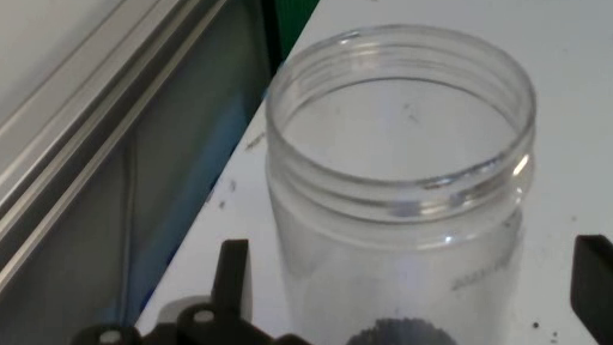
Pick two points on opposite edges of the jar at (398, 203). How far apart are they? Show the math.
Physical size ~ 5.6 cm
Endpoints: (272, 203), (521, 203)
Size in pixels = 521 - 272 = 249 px
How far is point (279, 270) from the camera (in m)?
0.36
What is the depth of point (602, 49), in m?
0.46
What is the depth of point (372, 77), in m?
0.19
